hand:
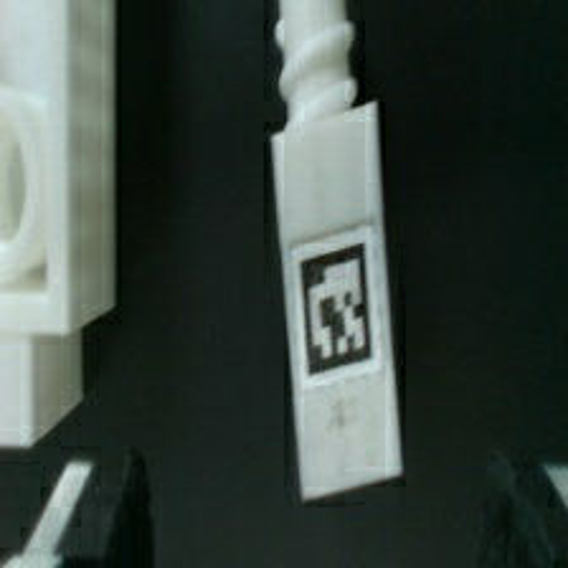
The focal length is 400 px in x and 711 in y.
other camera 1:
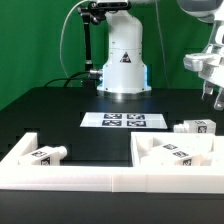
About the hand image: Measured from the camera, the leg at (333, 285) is 5 inches away.
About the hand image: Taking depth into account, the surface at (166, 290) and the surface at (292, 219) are 2 inches apart.
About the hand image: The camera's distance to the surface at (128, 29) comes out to 6 inches.
